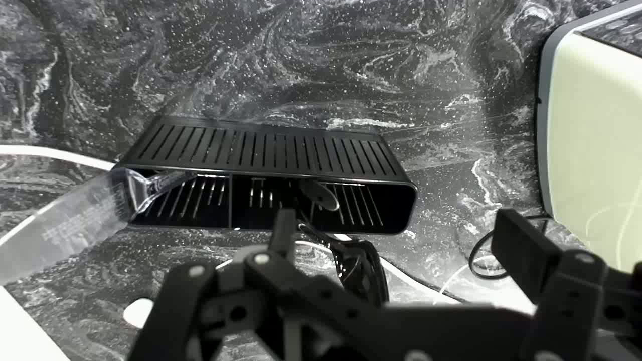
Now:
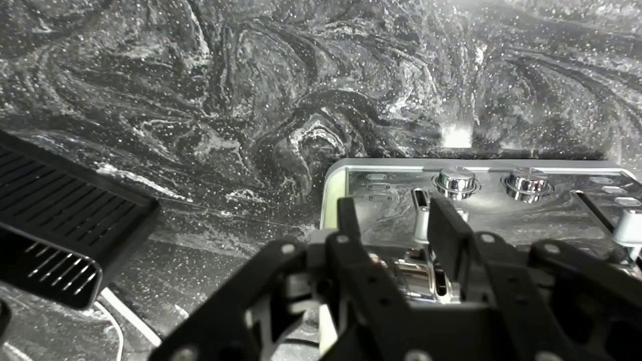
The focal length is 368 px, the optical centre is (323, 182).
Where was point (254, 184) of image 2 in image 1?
[470, 86]
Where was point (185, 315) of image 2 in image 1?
[413, 235]
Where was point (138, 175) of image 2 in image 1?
[364, 118]
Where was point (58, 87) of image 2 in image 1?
[285, 60]
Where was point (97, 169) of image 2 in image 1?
[326, 127]
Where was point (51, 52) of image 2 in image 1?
[276, 27]
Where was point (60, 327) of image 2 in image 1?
hidden
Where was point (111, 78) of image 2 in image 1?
[333, 32]
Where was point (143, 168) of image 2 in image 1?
[367, 110]
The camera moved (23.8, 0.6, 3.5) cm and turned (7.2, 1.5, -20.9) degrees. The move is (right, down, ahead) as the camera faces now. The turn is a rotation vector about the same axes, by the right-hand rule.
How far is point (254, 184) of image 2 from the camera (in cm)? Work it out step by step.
In image 1: (470, 86)
Lens distortion: small
Corrected for the turn = (470, 86) rotated by (-7.2, -1.5, 20.9) degrees = (473, 189)
Parallax in x = 473 − 254 = 219 px
Pixels from centre = 473 − 323 = 150 px
Depth = (focal length × move right − pixels from centre × move ahead) / parallax = (368 × 23.8 − 150 × 3.5) / 219 = (8758.4 − 525) / 219 = 8233.4 / 219 = 37.6 cm
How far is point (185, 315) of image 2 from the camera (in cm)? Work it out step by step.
In image 1: (413, 235)
Lens distortion: small
Corrected for the turn = (413, 235) rotated by (-7.2, -1.5, 20.9) degrees = (372, 310)
Parallax in x = 372 − 185 = 187 px
Pixels from centre = 372 − 323 = 49 px
Depth = (focal length × move right − pixels from centre × move ahead) / parallax = (368 × 23.8 − 49 × 3.5) / 187 = (8758.4 − 171.5) / 187 = 8586.9 / 187 = 45.9 cm
